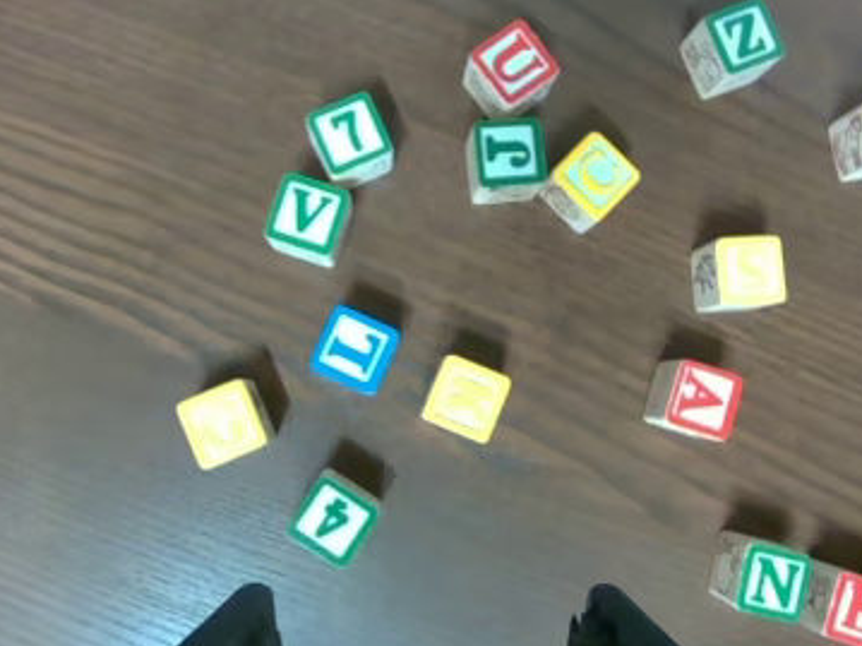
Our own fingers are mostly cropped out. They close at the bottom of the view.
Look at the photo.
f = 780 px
Query: Report the horizontal and vertical correction that brings the gripper in line with the red-faced cube seen at x=515, y=68. (Unit: centimetres)
Result: Right 4 centimeters; up 3 centimeters
Query: left or right to line up w/ the yellow cube seen at x=471, y=390?
Result: Right
Query: How far ahead, along the approach direction, is the red-faced cube seen at x=515, y=68 from the gripper fingers in centimetres?
Result: 29 centimeters
Query: what's the forward distance to the yellow cube seen at x=471, y=390 from the fingertips along the gripper's axis
(Unit: centimetres)
Result: 22 centimeters
